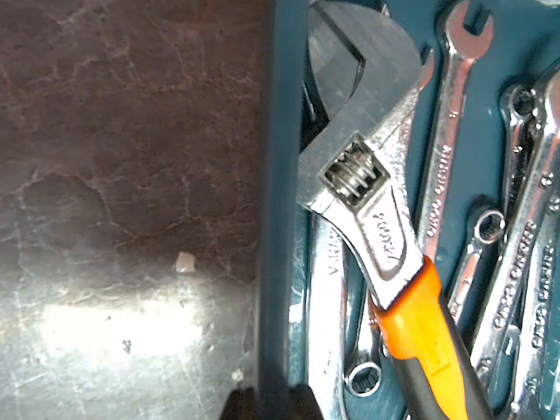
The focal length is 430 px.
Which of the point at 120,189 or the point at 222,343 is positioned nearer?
the point at 120,189

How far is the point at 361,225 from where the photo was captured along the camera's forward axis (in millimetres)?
139

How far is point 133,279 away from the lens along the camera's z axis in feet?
0.449

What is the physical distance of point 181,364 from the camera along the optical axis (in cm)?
14.8

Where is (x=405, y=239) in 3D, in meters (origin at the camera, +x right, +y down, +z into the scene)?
(0.041, 0.008, 0.143)

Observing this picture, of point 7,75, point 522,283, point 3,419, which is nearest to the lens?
point 7,75

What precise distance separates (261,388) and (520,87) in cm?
13.3

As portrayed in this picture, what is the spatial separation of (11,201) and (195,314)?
65mm

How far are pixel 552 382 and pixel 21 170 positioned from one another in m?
0.217

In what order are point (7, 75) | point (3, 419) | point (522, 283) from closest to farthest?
point (7, 75), point (3, 419), point (522, 283)

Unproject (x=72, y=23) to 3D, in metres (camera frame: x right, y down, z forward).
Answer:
(-0.059, -0.049, 0.115)

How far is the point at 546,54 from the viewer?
0.500 feet

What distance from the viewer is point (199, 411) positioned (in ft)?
0.505

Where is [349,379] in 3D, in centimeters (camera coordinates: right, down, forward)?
(2.5, 5.6, 16.1)

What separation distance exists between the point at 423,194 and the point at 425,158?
12mm

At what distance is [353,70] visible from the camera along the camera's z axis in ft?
0.419

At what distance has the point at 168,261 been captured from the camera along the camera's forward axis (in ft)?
0.454

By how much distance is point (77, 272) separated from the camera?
0.433ft

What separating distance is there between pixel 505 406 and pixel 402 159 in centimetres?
11.5

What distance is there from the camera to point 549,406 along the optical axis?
194 millimetres

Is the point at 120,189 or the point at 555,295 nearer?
the point at 120,189
